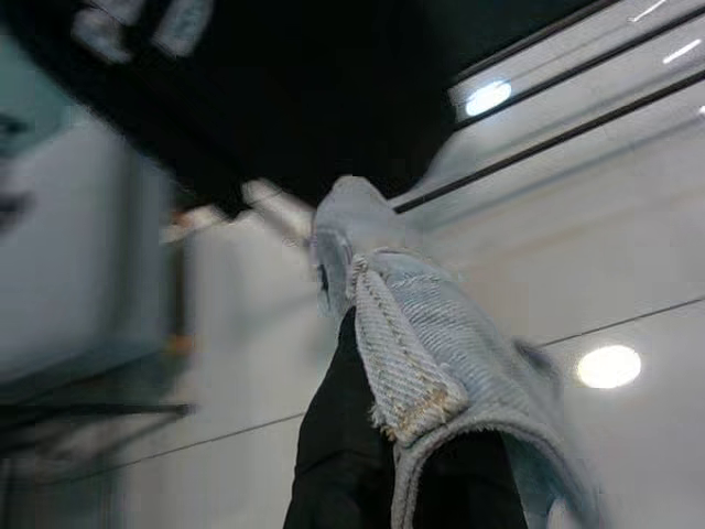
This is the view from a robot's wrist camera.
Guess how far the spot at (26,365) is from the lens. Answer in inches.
The camera is 31.8 inches from the spot at (26,365).
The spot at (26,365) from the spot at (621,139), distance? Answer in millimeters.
About 1134 millimeters, straight-line.
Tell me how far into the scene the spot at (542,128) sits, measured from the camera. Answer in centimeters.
Close to 83.7 centimeters.
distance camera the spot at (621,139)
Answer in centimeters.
The spot at (621,139) sits about 76.6 centimeters away.
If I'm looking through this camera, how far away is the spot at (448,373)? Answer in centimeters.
Approximately 6.0 centimeters.
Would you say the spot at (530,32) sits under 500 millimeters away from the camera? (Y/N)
N.
